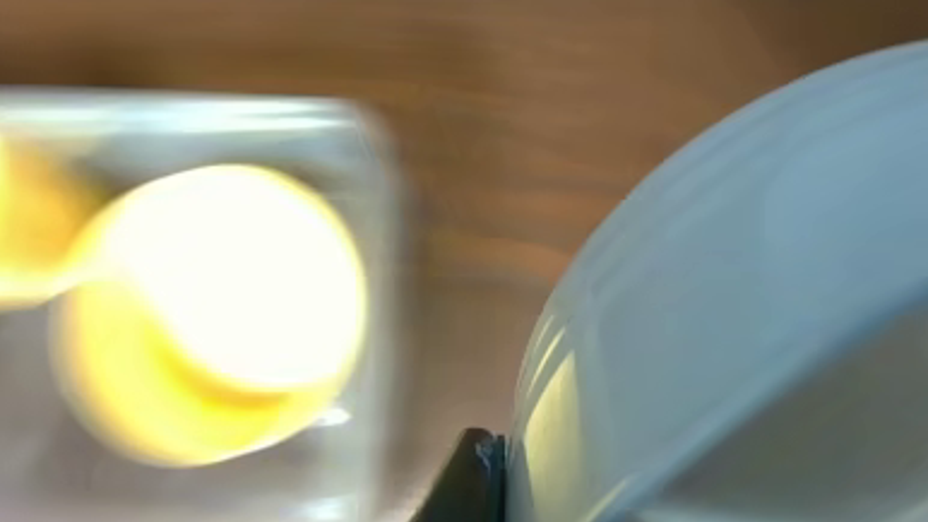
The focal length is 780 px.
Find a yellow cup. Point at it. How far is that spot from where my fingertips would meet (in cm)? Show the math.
Where the fingertips would meet: pixel (501, 492), depth ≈ 9.5 cm
Yellow cup: pixel (212, 309), depth ≈ 33.1 cm
Ahead = object depth − fingertip depth = 33.1 − 9.5 = 23.6 cm
Right of the fingertips ≈ -12.3 cm
Down from the fingertips ≈ 0.9 cm
Total distance = √(ahead² + right² + down²) = √(23.6² + (-12.3)² + 0.9²) = 26.6 cm
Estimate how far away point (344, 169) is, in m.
0.376
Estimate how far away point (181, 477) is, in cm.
36.6
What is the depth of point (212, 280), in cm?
32.7
